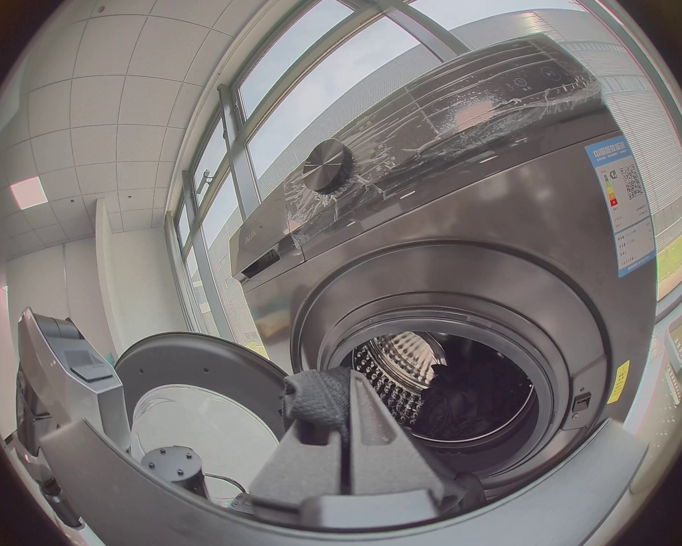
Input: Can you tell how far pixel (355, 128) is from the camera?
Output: ~16.9 centimeters
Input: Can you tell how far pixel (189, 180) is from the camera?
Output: ~218.7 centimeters
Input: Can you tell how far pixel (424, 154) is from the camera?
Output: ~13.0 centimeters
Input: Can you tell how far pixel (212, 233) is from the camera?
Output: ~201.8 centimeters
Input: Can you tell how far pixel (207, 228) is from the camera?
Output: ~210.1 centimeters
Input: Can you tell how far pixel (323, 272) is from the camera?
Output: ~22.7 centimeters
